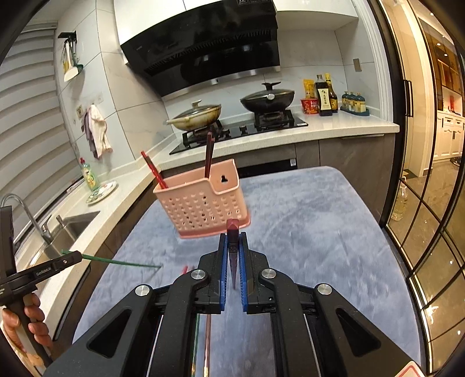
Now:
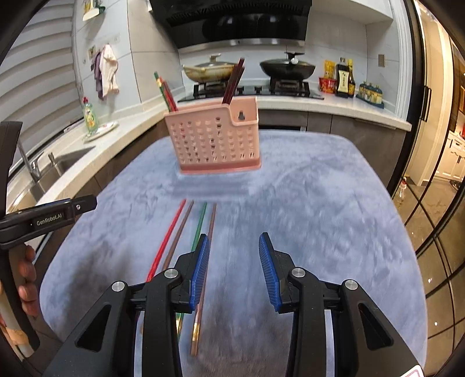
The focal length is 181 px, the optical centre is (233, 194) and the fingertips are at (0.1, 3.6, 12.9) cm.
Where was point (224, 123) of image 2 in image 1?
[207, 194]
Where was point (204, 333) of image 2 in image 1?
[212, 373]
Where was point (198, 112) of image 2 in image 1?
[182, 187]
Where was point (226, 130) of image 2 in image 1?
[211, 200]
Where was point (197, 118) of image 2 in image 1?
[183, 193]
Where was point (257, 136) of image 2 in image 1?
[241, 198]
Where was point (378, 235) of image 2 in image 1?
[363, 274]
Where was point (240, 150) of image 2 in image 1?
[228, 214]
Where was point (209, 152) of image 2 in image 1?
[200, 219]
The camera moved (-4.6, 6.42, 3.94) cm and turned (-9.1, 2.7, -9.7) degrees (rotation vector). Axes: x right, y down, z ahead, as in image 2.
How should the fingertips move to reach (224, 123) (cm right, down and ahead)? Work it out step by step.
In image 1: (207, 194)
Lens distortion: too large to triangulate
Depth by eye ~ 31.5 cm
Right of the camera ~ -1.7 cm
Down from the camera ~ -13.3 cm
Offset = (right, down, depth) - fingertips = (-1.7, -13.3, 31.5) - (0.1, 3.6, 12.9) = (-1.8, -16.9, 18.6) cm
If I closed now, would that point be between the fingertips? no
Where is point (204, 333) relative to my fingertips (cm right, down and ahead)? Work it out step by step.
In image 1: (212, 373)
Lens distortion: too large to triangulate
Depth by eye ~ 15.2 cm
Right of the camera ~ -3.1 cm
Down from the camera ~ 15.2 cm
Offset = (right, down, depth) - fingertips = (-3.1, 15.2, 15.2) - (0.1, 3.6, 12.9) = (-3.2, 11.6, 2.3) cm
If I closed now, would that point be between the fingertips? no
